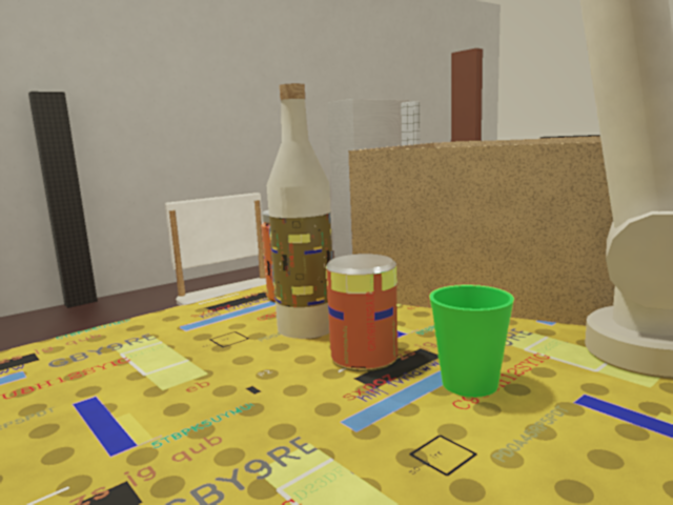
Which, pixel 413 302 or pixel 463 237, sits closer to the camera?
pixel 463 237

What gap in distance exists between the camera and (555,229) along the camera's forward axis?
61.1 centimetres

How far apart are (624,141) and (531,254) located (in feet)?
0.62

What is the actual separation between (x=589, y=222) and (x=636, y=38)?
211 millimetres

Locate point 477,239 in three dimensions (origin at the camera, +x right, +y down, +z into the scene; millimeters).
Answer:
(184, -17, 657)

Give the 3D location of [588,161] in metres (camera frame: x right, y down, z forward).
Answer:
(0.288, -0.104, 0.579)

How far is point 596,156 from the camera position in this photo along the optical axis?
1.884 ft

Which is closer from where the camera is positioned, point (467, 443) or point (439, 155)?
point (467, 443)

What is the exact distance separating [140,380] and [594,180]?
1.800 feet

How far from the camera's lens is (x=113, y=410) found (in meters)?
0.47

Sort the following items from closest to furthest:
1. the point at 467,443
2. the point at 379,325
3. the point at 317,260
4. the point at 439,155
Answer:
the point at 467,443 < the point at 379,325 < the point at 317,260 < the point at 439,155

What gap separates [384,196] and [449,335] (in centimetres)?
29.5

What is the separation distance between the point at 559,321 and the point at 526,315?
40 mm

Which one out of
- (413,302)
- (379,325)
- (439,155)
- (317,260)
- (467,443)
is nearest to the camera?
(467,443)

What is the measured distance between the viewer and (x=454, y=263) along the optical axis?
0.68m

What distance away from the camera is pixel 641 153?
47.1 centimetres

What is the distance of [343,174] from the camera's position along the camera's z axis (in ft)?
9.70

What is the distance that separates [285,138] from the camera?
594 millimetres

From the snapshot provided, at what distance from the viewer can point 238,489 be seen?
0.36 metres

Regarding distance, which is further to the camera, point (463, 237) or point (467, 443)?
point (463, 237)

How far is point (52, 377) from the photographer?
0.55 meters

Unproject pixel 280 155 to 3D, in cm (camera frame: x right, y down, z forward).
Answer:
(-6.6, -11.5, 59.6)

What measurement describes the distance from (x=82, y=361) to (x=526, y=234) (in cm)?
55.1
